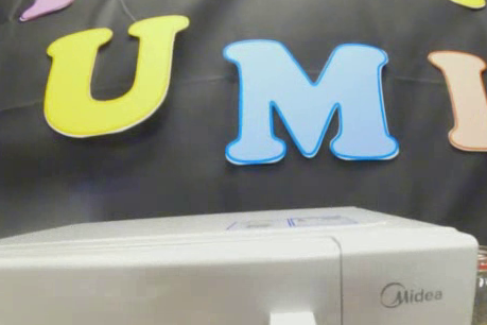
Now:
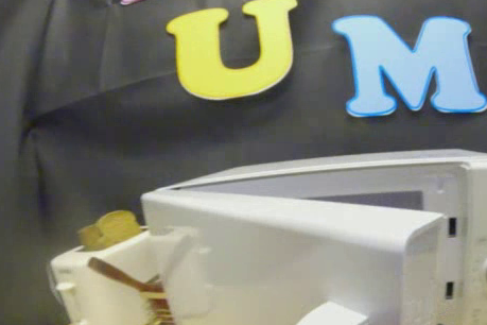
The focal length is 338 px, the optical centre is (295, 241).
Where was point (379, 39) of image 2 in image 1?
[275, 70]
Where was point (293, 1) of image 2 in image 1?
[185, 22]
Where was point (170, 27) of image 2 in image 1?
[51, 48]
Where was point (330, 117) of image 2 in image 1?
[207, 163]
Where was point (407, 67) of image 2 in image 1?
[305, 103]
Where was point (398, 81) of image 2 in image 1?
[291, 120]
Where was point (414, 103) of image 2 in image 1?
[308, 148]
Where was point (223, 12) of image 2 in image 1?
[108, 32]
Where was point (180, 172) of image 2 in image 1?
[28, 221]
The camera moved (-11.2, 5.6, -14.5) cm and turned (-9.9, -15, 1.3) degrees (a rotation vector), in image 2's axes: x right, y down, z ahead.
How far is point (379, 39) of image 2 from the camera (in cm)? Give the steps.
Same point in image 1: (275, 70)
Lens distortion: too large to triangulate
Depth ≈ 70.2 cm
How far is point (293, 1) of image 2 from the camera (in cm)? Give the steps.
Same point in image 1: (185, 22)
Lens distortion: too large to triangulate
Depth ≈ 69.6 cm
